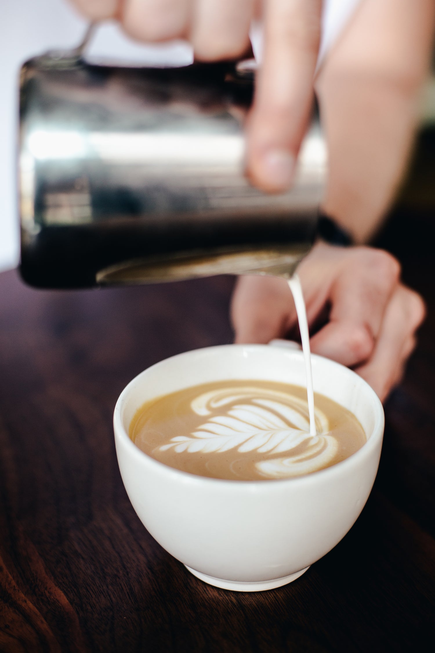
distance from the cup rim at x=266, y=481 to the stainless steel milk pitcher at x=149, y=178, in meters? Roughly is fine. 0.13 m
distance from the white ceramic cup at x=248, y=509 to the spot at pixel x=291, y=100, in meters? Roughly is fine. 0.16 m
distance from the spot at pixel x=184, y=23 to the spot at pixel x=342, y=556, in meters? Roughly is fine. 0.23 m
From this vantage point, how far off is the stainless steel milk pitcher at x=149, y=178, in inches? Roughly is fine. 12 in
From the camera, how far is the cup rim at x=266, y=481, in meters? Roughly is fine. 0.28 m
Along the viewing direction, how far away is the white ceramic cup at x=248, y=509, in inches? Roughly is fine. 11 in
